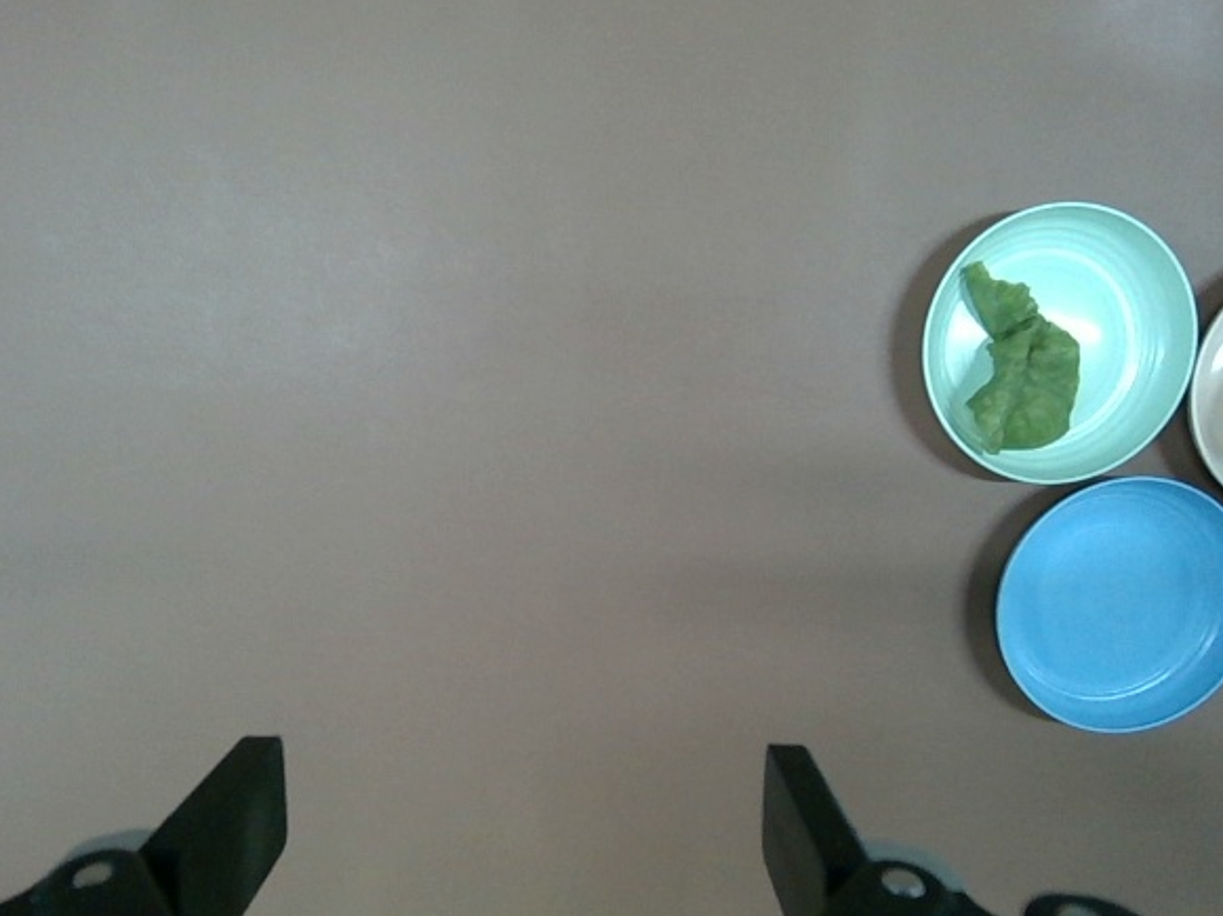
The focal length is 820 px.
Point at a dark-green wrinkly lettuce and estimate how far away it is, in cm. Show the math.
Pixel: (1021, 407)
Opposite edges: (1020, 286), (1025, 448)
Span in the image = sqrt((1025 - 1020)^2 + (448 - 286)^2) = 162 px
Physical span ≈ 11.7 cm
Depth = focal length * physical span / span in the image = 820 * 11.7 / 162 = 59.2 cm
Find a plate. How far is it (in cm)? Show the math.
Pixel: (1120, 601)
Opposite edges: (1119, 479), (1119, 731)
Span in the image = 731 - 479 = 252 px
Physical span ≈ 19.5 cm
Depth = focal length * physical span / span in the image = 820 * 19.5 / 252 = 63.5 cm
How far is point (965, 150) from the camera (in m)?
0.579
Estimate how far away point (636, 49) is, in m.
0.565
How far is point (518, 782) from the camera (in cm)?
63.6
